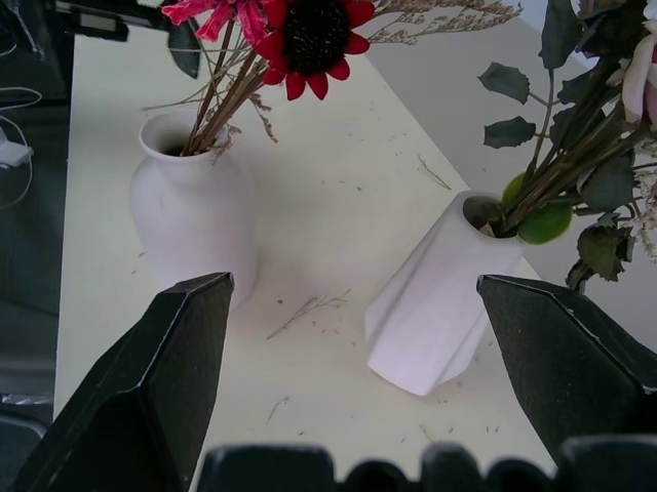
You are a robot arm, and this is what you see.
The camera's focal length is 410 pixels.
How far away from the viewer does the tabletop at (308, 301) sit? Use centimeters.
Roughly 32.9 centimeters.
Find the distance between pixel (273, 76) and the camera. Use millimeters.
That's 147 millimeters.
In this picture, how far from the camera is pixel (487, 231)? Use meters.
It's 0.213 meters away.
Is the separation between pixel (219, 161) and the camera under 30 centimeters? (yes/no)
Yes
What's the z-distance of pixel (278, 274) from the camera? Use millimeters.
341 millimeters, roughly.
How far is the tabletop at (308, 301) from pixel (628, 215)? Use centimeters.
~22.4 centimeters
